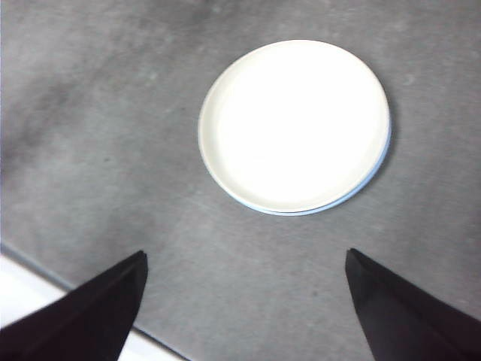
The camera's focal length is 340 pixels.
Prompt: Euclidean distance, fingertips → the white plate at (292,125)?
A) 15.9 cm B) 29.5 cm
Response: B) 29.5 cm

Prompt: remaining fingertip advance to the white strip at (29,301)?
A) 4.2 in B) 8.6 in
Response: B) 8.6 in

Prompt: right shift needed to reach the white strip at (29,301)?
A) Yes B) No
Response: B) No

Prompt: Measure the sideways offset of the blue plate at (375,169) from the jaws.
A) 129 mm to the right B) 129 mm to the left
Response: A) 129 mm to the right

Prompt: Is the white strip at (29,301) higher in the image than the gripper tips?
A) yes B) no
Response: B) no

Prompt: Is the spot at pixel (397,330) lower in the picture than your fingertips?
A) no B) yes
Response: B) yes

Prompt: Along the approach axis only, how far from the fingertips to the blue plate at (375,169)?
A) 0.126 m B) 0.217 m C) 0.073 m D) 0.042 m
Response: B) 0.217 m

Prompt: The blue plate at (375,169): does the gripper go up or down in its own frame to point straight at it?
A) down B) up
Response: A) down

